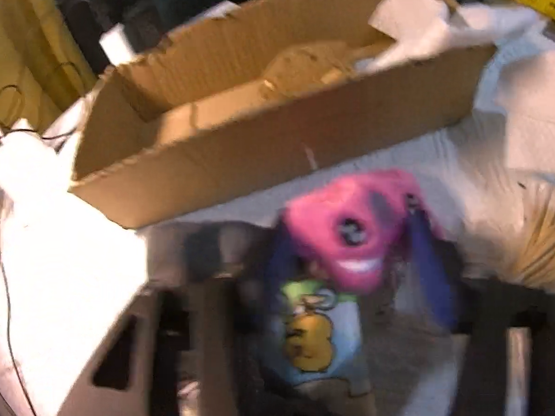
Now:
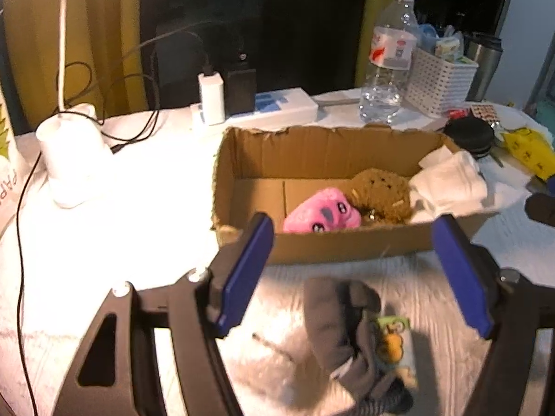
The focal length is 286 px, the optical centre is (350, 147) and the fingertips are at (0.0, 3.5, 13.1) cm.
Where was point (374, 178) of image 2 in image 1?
[290, 55]
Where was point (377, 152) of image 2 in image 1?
[297, 23]
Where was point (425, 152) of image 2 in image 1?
[372, 5]
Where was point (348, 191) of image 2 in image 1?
[262, 84]
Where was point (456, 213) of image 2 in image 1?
[422, 56]
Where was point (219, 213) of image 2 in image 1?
[81, 167]
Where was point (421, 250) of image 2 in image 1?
[376, 147]
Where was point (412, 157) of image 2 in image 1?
[354, 17]
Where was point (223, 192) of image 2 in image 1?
[108, 142]
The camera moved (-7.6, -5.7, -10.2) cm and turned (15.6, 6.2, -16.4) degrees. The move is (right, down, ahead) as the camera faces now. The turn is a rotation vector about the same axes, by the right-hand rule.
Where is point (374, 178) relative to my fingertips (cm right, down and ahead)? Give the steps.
Same point in image 1: (290, 55)
Lens distortion: small
Without the rotation = (290, 55) rotated by (-15.6, -6.2, 16.4) degrees = (278, 117)
Parallax in x = 278 - 374 = -96 px
Pixels from centre = 278 - 350 = -72 px
Depth = (focal length * move right - pixels from centre * move ahead) / parallax = (286 * (-7.6) - (-72) * (-10.2)) / (-96) = (-2173.6 - 734.4) / (-96) = -2908 / (-96) = 30.3 cm
Right of the camera = (x - centre x) * depth / focal length = (374 - 350) * 30.3 / 286 = 2.5 cm
Down from the camera = (y - centre y) * depth / focal length = (178 - 147) * 30.3 / 286 = 3.3 cm
From the fingertips = (right, down, depth) - fingertips = (2.5, 3.3, 30.3) - (0.0, 3.5, 13.1) = (2.5, -0.2, 17.2) cm
Between the fingers? no
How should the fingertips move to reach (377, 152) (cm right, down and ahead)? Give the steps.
Same point in image 1: (297, 23)
Lens distortion: small
Without the rotation = (297, 23) rotated by (-15.6, -6.2, 16.4) degrees = (295, 92)
Parallax in x = 295 - 377 = -82 px
Pixels from centre = 295 - 350 = -55 px
Depth = (focal length * move right - pixels from centre * move ahead) / parallax = (286 * (-7.6) - (-55) * (-10.2)) / (-82) = (-2173.6 - 561) / (-82) = -2734.6 / (-82) = 33.3 cm
Right of the camera = (x - centre x) * depth / focal length = (377 - 350) * 33.3 / 286 = 3.1 cm
Down from the camera = (y - centre y) * depth / focal length = (152 - 147) * 33.3 / 286 = 0.6 cm
From the fingertips = (right, down, depth) - fingertips = (3.1, 0.6, 33.3) - (0.0, 3.5, 13.1) = (3.1, -2.9, 20.2) cm
Between the fingers? no
